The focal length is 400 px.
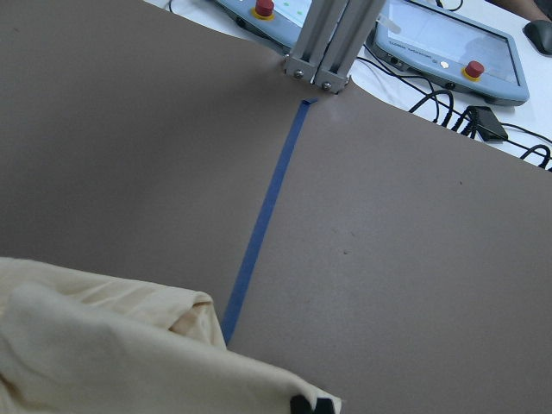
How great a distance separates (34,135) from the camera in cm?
31.2

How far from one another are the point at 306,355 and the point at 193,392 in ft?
0.351

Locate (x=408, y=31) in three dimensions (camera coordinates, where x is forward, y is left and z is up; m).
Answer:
(0.721, -0.237, 0.315)

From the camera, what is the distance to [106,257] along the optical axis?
0.274m

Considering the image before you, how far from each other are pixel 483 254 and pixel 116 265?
1.053 feet

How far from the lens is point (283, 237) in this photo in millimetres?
321

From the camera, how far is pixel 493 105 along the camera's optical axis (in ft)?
2.350

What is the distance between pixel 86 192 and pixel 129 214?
0.119ft

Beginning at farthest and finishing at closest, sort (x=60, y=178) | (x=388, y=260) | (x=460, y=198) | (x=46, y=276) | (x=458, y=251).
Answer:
(x=460, y=198) → (x=458, y=251) → (x=388, y=260) → (x=60, y=178) → (x=46, y=276)

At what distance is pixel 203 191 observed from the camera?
1.065 feet

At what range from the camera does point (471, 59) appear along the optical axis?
2.387 ft

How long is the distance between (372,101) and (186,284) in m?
0.299

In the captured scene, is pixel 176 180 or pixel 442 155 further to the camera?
pixel 442 155

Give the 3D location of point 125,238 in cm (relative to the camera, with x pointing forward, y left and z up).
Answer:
(28.5, 10.8, -2.3)

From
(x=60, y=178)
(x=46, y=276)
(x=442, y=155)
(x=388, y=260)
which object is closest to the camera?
(x=46, y=276)

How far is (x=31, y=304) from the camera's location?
19.8 centimetres

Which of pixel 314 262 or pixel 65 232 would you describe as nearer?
pixel 65 232

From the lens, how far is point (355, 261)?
0.330 m

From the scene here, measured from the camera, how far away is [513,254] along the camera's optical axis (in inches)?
15.23

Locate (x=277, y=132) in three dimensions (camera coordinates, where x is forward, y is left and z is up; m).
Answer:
(0.388, 0.000, 0.071)

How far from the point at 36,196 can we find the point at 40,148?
45 millimetres

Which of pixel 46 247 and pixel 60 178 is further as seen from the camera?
pixel 60 178

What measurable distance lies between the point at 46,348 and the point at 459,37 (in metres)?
0.832
